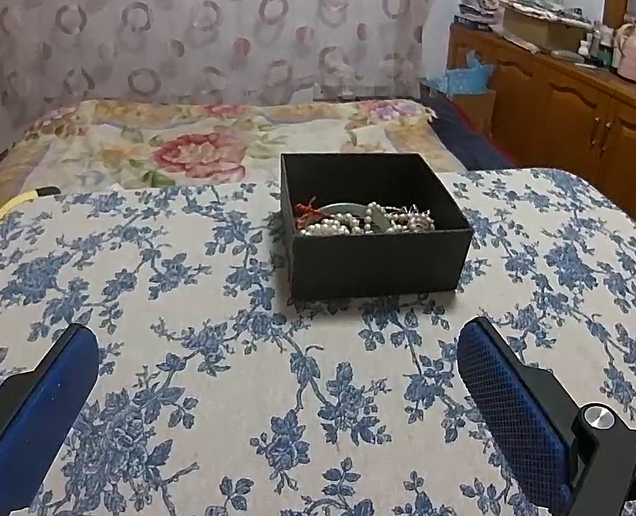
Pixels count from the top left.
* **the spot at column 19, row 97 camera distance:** 1768 mm
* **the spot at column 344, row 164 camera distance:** 395 mm
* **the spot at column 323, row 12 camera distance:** 1938 mm
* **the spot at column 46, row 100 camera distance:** 1822 mm
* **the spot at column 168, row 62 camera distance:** 1899 mm
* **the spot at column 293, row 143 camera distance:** 1244 mm
